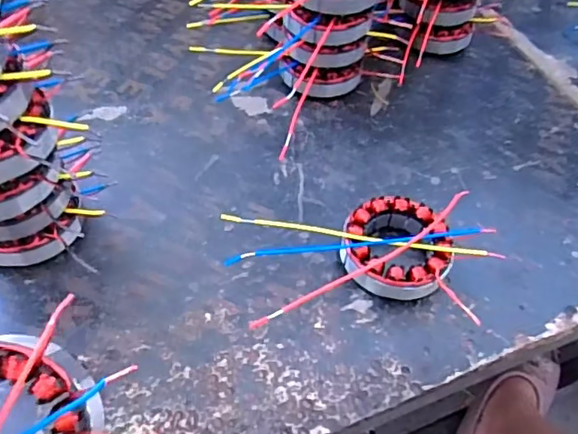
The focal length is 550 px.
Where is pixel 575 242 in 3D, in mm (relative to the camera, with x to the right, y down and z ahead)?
(248, 22, 474)

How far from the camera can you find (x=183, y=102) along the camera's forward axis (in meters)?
0.556

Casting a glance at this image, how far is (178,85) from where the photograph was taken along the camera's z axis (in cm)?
57.3

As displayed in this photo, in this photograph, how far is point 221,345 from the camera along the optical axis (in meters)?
0.395

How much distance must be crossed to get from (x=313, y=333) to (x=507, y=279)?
169mm

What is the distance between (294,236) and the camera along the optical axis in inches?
18.25

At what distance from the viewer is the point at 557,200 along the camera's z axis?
0.508 m

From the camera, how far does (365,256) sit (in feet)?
1.380

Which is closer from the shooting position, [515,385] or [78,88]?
[78,88]

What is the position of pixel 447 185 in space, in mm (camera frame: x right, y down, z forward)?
(147, -29, 510)

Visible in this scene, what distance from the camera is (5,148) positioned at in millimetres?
324

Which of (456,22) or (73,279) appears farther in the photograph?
(456,22)

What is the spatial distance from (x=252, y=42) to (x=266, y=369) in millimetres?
396

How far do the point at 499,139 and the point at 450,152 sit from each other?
6.0 cm

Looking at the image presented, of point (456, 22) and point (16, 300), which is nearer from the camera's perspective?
point (16, 300)

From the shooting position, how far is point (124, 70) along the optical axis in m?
0.581

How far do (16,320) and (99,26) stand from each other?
0.375 meters

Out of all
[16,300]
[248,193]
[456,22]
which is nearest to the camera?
[16,300]

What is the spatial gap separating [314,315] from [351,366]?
1.86 inches

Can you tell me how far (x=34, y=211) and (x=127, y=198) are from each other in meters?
0.098

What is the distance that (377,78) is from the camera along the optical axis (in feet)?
1.989

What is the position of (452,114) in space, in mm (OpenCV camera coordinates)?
(171, -108, 574)

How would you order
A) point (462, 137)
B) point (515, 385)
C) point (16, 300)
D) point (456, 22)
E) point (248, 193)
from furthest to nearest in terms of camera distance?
point (515, 385) → point (456, 22) → point (462, 137) → point (248, 193) → point (16, 300)
